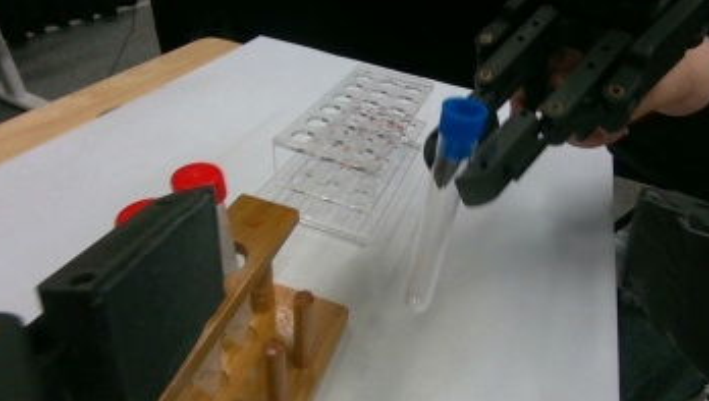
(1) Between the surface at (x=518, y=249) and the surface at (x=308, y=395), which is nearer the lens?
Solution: surface at (x=308, y=395)
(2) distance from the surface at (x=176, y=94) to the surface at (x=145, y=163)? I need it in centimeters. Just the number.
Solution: 13.2
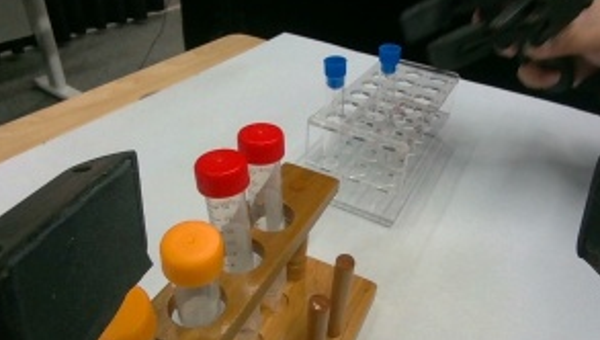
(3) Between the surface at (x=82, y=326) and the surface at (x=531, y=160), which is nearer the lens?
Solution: surface at (x=82, y=326)
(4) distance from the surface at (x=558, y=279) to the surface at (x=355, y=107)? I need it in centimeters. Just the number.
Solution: 19.5
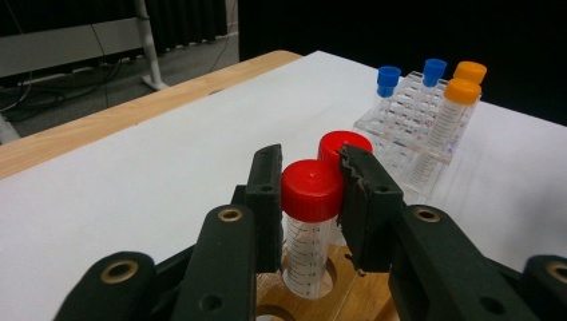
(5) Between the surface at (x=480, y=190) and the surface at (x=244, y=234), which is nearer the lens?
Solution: surface at (x=244, y=234)
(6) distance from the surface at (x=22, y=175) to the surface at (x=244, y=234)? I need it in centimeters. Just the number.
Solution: 31.5
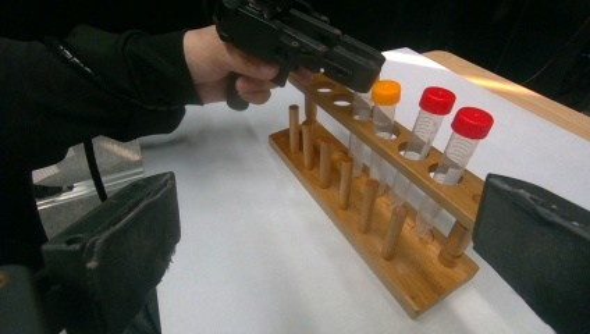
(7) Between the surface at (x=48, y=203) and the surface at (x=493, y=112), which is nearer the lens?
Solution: surface at (x=493, y=112)
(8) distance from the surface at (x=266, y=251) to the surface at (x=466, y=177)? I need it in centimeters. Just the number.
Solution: 16.8
